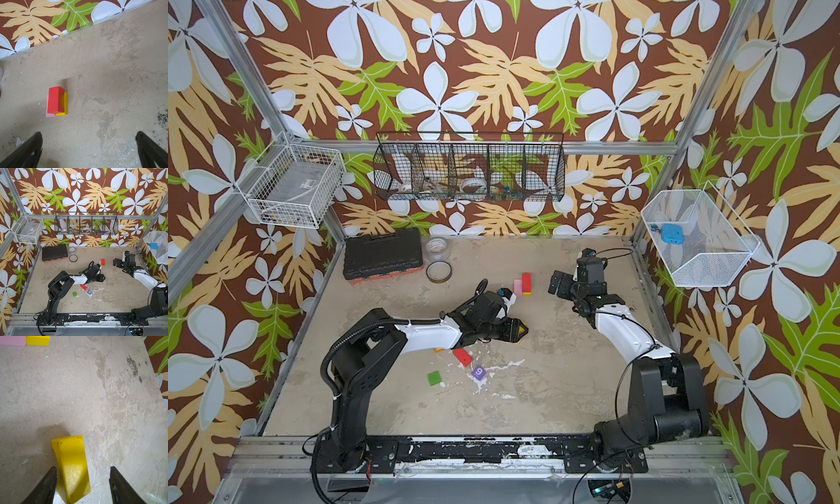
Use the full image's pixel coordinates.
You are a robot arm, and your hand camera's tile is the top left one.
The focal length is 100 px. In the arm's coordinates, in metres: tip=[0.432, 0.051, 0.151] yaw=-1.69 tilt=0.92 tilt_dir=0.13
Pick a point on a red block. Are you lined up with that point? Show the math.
Red block: pixel (54, 100)
Where the gripper would land if it went straight down: (105, 132)
Offset right in the image ≈ -0.115 m
Offset up in the image ≈ 0.066 m
Image right, in the arm's axes = (cos(yaw), sin(yaw)) = (cos(-1.69), sin(-1.69)) = (-0.119, -0.993)
Image up, in the arm's axes = (-sin(yaw), cos(yaw)) = (0.993, -0.119)
Move = offset right · image right + offset up · image up = -0.115 · (-0.119, -0.993) + 0.066 · (0.993, -0.119) = (0.079, 0.106) m
Goal = tip + move = (0.432, 0.051) + (0.079, 0.106) = (0.511, 0.157) m
Length of the move = √(0.079² + 0.106²) = 0.132 m
Lined up (within 0.02 m)? 0.132 ≥ 0.02, so no
